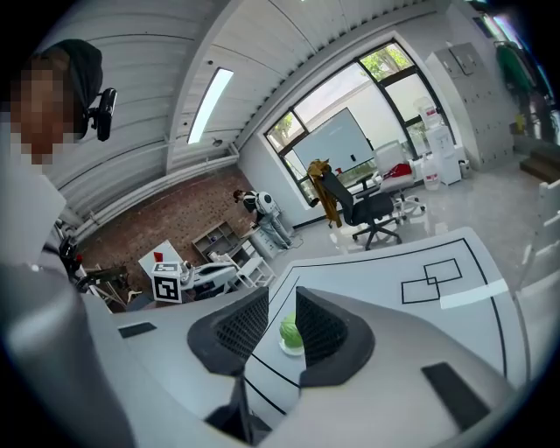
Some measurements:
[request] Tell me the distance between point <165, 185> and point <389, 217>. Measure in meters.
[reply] 3.84 m.
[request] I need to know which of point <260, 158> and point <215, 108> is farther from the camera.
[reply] Point <260, 158>.
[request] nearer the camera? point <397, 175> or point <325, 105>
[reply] Point <397, 175>.
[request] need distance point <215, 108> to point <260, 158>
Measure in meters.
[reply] 1.61 m.
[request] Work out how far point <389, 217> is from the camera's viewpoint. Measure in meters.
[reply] 1.61 m.
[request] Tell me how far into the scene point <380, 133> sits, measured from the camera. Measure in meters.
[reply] 1.77 m.
